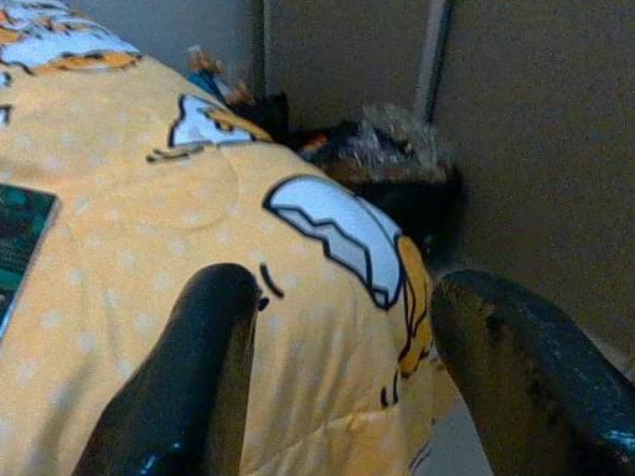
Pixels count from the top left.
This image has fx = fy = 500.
The camera is separated from the spot at (82, 205) by 34.4 cm.
Depth comparison of the spot at (118, 62) and the spot at (62, 290): the farther is the spot at (118, 62).
The spot at (140, 163) appears at a camera distance of 39.6 cm.
The camera is separated from the spot at (371, 174) by 101.3 cm.
Between the spot at (119, 201) and the spot at (202, 371), the one that comes first in depth is the spot at (202, 371).
